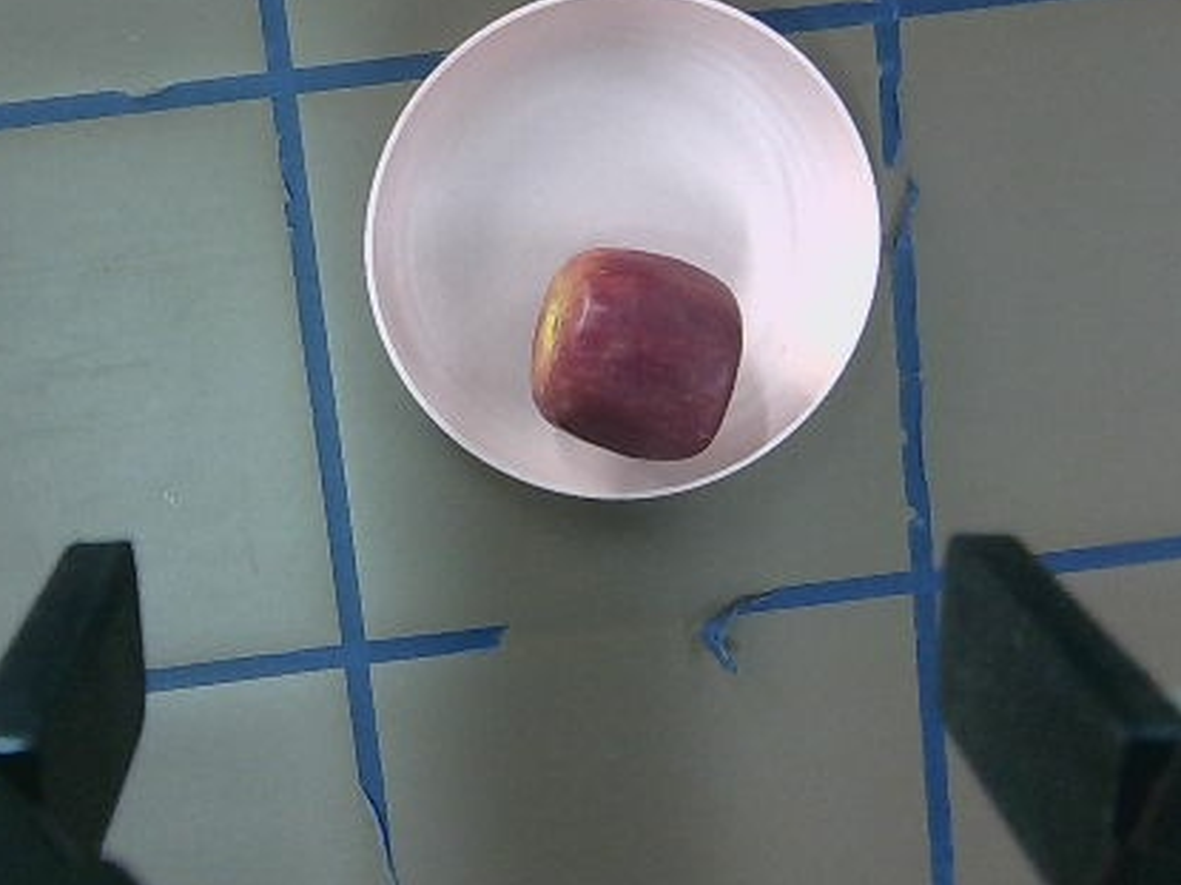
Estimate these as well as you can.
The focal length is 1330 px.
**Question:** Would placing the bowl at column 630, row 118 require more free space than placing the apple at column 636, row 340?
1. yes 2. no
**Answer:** 1

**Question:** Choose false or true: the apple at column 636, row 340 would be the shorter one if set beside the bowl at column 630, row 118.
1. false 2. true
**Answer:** 2

